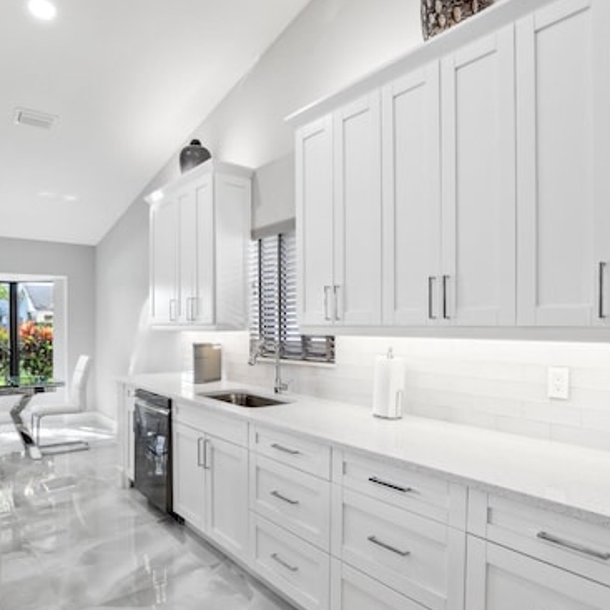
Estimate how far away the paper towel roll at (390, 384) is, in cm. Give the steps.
Opposite edges: (391, 348), (386, 419)
Actual size: about 34.6 cm
Size in pixels = sqrt((391 - 386)^2 + (419 - 348)^2) = 71 px
Focal length: about 510 px
Distance from the camera = focal length * actual size / size in pixels = 510 * 34.6 / 71 = 248.5 cm
